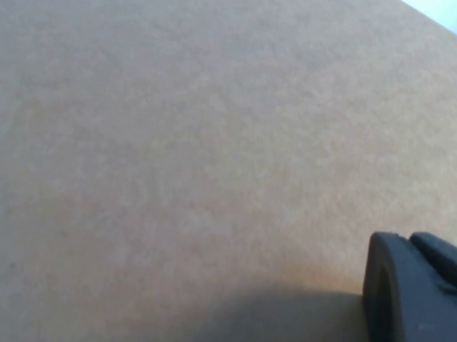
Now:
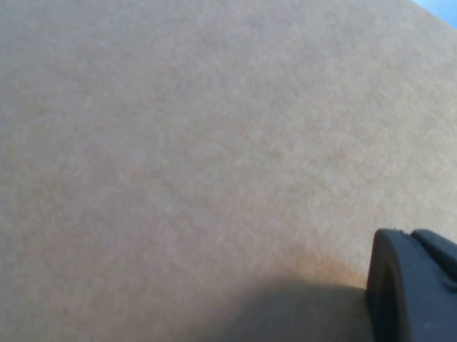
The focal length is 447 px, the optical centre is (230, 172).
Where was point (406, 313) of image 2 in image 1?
on the gripper
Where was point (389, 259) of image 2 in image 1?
on the gripper
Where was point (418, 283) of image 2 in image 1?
on the gripper
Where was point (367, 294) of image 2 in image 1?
on the gripper
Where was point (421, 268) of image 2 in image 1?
on the gripper
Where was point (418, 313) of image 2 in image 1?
on the gripper
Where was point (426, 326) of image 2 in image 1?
on the gripper
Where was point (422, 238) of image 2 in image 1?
on the gripper
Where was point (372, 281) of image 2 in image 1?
on the gripper
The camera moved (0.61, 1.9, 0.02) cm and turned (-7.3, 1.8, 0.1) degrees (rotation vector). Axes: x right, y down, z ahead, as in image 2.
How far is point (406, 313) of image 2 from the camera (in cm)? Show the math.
Match in image 1: it moves with the camera, so can't triangulate
Depth by eye: about 7.9 cm
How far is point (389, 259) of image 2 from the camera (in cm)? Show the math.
Match in image 1: it moves with the camera, so can't triangulate
Depth by eye: about 10.1 cm
